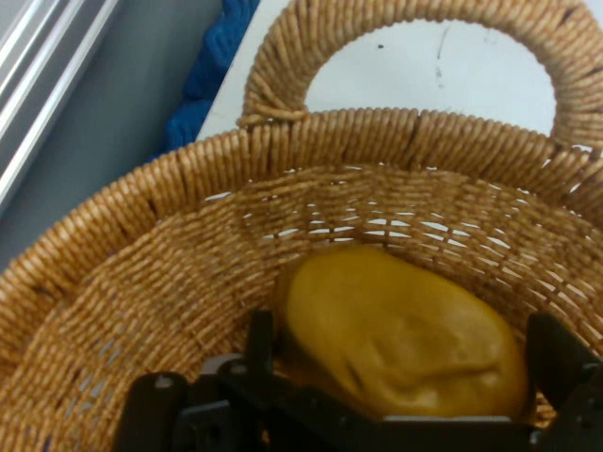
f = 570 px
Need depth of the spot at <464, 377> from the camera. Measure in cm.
15.9

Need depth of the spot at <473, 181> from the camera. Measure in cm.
19.2

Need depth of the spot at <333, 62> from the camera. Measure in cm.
30.1

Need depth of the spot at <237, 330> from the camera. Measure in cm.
22.7

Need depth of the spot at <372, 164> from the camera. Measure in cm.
19.3

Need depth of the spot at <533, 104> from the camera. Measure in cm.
28.8

